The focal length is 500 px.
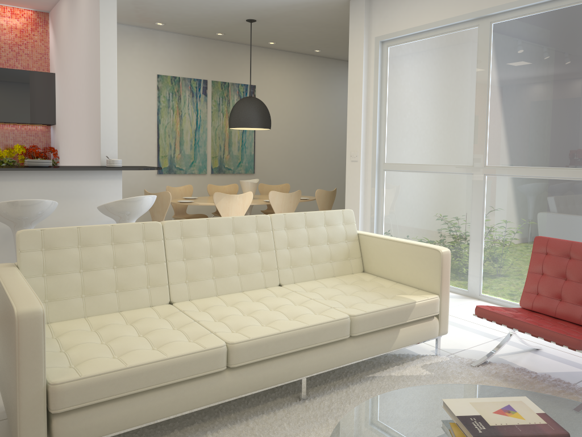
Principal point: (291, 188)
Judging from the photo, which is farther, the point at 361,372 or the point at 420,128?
the point at 420,128

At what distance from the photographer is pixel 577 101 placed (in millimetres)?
4030

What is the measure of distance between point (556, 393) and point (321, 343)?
1.40 metres

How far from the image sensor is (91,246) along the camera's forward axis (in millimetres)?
2805

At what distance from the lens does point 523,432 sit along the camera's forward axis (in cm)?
162

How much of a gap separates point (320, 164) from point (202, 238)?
21.2 feet

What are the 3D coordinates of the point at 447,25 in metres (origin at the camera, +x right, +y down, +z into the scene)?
(1.55, -1.62, 4.98)

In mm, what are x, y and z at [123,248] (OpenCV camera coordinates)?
(-964, 346, 2898)

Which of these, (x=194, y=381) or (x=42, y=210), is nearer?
(x=194, y=381)

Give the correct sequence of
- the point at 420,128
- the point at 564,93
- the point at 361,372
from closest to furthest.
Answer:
the point at 361,372 < the point at 564,93 < the point at 420,128

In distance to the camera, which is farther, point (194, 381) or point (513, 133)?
point (513, 133)

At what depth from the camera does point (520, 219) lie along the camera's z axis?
445 centimetres

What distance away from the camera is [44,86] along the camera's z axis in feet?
21.0

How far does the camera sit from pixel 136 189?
7519mm

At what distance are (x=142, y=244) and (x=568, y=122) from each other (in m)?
3.44

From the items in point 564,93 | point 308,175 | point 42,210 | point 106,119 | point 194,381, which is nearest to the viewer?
point 194,381

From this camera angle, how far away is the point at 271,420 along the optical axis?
253 cm

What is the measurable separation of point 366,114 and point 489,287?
2.35m

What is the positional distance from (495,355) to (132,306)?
95.1 inches

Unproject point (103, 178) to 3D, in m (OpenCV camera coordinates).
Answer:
(-1.57, -0.08, 4.22)

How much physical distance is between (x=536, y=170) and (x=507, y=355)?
1686 millimetres

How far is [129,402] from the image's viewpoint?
7.03 feet

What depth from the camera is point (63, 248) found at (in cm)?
272
